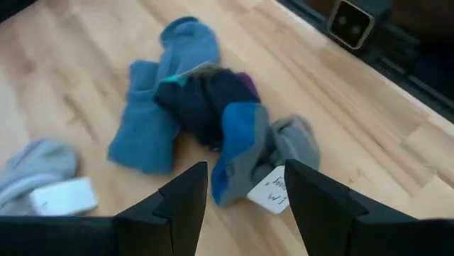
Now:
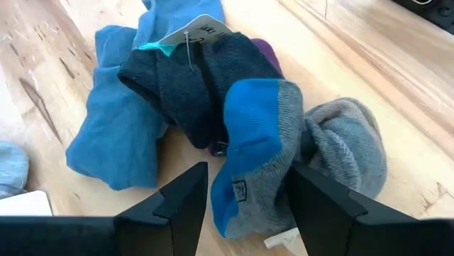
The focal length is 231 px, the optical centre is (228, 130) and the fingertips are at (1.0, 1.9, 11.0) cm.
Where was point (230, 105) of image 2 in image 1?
[225, 119]
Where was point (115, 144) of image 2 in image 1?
[144, 143]
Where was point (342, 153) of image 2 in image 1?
[289, 149]
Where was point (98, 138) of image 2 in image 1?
[132, 139]
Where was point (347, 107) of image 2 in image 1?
[294, 121]
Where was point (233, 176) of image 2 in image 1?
[226, 161]
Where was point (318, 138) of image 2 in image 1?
[276, 139]
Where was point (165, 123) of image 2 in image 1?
[179, 129]
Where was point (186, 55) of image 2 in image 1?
[195, 85]
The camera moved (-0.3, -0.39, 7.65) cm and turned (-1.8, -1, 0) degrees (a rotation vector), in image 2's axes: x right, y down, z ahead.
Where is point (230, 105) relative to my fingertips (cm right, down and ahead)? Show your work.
Same point in image 1: (225, 119)
Lens distortion: small
Without the rotation = (225, 119) rotated by (1.8, 1, 0) degrees = (229, 112)
Parallax in y = 112 - 105 = 7 px, too small to triangulate
Depth ~ 10.0 cm
Right of the camera = (x - centre x) * depth / focal length = (230 - 228) * 10.0 / 231 = 0.1 cm
Down from the camera = (y - centre y) * depth / focal length = (105 - 130) * 10.0 / 231 = -1.1 cm
From the fingertips = (right, down, depth) - fingertips = (0.1, -1.1, 10.0) - (1.0, 1.9, 11.0) = (-0.9, -3.0, -1.0) cm
Would closing now pinch that exact spot? no
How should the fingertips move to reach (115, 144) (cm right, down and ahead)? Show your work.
Same point in image 1: (144, 143)
Lens distortion: small
Without the rotation = (144, 143) rotated by (1.8, 1, 0) degrees = (149, 136)
Parallax in x = 149 - 115 = 34 px
Pixels from centre = 149 - 228 = -79 px
Depth = (focal length * move right - pixels from centre * move ahead) / parallax = (231 * (-0.3) - (-79) * 7.65) / 34 = (-69.3 - (-604.35)) / 34 = 535.05 / 34 = 15.7 cm
Right of the camera = (x - centre x) * depth / focal length = (115 - 228) * 15.7 / 231 = -7.7 cm
Down from the camera = (y - centre y) * depth / focal length = (144 - 130) * 15.7 / 231 = 1.0 cm
From the fingertips = (right, down, depth) - fingertips = (-7.7, 1.0, 15.7) - (1.0, 1.9, 11.0) = (-8.7, -0.9, 4.7) cm
Would closing now pinch that exact spot? no
